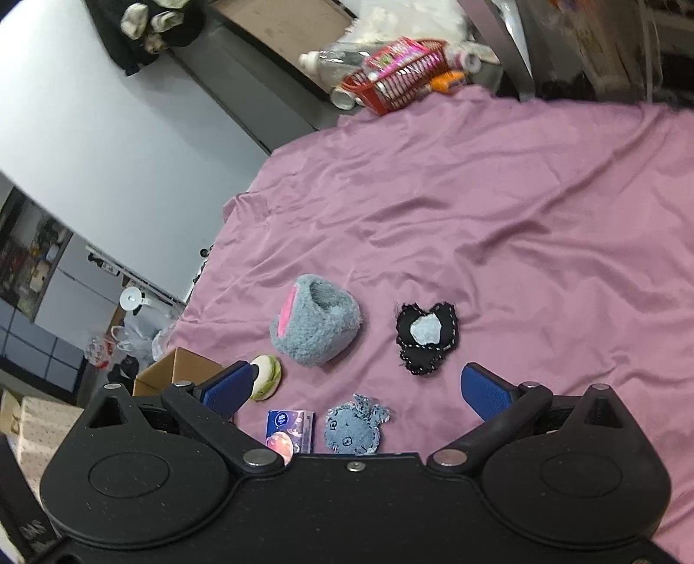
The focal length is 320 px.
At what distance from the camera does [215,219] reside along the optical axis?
1.522m

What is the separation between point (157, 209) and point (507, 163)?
146.3cm

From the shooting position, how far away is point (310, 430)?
30.1cm

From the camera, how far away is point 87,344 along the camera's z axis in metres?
1.865

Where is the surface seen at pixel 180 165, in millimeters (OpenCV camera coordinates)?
(-843, -577, 1313)

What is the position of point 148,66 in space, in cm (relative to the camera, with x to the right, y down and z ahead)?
(-98.3, -103.9, 102.4)

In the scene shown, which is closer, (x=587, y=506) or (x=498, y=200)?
(x=587, y=506)

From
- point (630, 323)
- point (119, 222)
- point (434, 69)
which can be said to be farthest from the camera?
point (119, 222)

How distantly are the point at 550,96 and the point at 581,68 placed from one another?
0.536 ft

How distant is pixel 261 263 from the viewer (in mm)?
495

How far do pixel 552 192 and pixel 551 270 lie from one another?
0.265ft

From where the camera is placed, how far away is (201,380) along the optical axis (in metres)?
0.372

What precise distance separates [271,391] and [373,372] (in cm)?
13.9

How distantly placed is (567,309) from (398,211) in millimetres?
225

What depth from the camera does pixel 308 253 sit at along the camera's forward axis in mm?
430

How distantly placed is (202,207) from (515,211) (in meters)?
1.521

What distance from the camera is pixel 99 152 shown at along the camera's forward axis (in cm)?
98.5

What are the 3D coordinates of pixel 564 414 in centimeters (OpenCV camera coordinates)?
(6.0, 3.7, 7.4)

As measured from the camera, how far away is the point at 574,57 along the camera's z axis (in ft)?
1.761

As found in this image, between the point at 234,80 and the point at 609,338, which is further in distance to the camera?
the point at 234,80

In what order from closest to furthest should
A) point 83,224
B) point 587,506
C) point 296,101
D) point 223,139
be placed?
point 587,506 → point 296,101 → point 83,224 → point 223,139

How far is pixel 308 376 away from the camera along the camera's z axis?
0.348m

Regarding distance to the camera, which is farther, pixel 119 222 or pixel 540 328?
pixel 119 222
